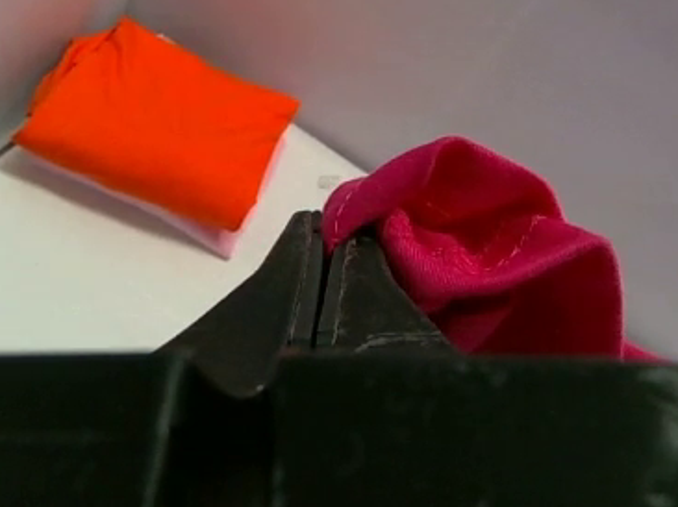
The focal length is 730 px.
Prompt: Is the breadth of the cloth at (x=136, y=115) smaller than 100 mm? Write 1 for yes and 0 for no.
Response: 0

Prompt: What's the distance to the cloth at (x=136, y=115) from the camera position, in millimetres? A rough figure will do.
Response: The camera is 684 mm from the cloth at (x=136, y=115).

